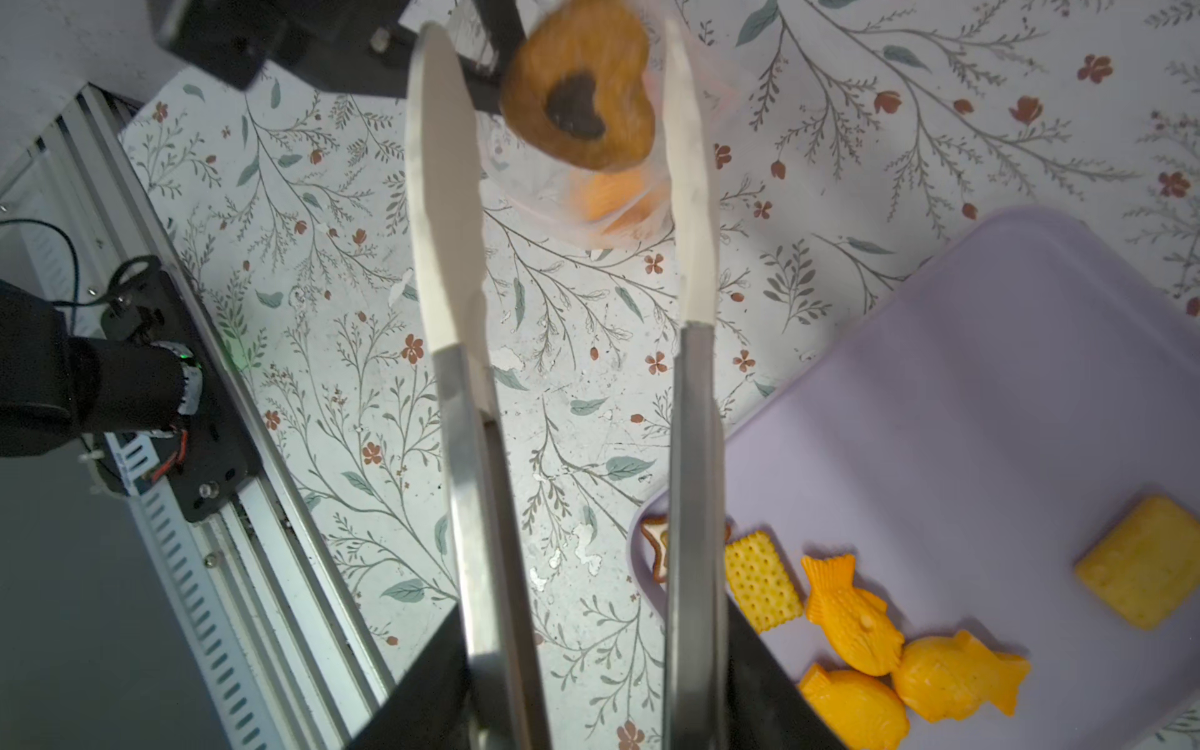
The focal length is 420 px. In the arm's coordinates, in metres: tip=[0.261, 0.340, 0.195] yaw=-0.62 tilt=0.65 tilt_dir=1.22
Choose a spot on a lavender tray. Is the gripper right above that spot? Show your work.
Lavender tray: at (973, 390)
Going straight down, the gripper lands at: (598, 606)
Gap right in the picture ≈ 0.183 m
Gap up in the picture ≈ 0.062 m
Picture right, in the arm's axes = (cos(yaw), sin(yaw)) = (cos(-0.62), sin(-0.62)) = (0.814, -0.581)
Picture up, in the arm's axes = (-sin(yaw), cos(yaw)) = (0.581, 0.814)
Move = gap right × picture right + gap up × picture up = 0.183 × (0.814, -0.581) + 0.062 × (0.581, 0.814) = (0.185, -0.056) m
Goal = tip + move = (0.261, 0.340) + (0.185, -0.056) = (0.446, 0.284) m
Distance to move = √(0.185² + (-0.056)²) = 0.193 m
Lined up (within 0.02 m)? 0.193 ≥ 0.02, so no
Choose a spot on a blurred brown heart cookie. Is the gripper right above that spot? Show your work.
Blurred brown heart cookie: at (582, 98)
Going straight down, the gripper lands at: (598, 606)
Gap right in the picture ≈ -0.010 m
Gap up in the picture ≈ 0.140 m
Picture right, in the arm's axes = (cos(yaw), sin(yaw)) = (cos(-0.62), sin(-0.62)) = (0.814, -0.581)
Picture up, in the arm's axes = (-sin(yaw), cos(yaw)) = (0.581, 0.814)
Move = gap right × picture right + gap up × picture up = -0.010 × (0.814, -0.581) + 0.140 × (0.581, 0.814) = (0.073, 0.120) m
Goal = tip + move = (0.261, 0.340) + (0.073, 0.120) = (0.334, 0.460) m
Distance to move = √(0.073² + 0.120²) = 0.140 m
Lined up (within 0.02 m)? 0.140 ≥ 0.02, so no
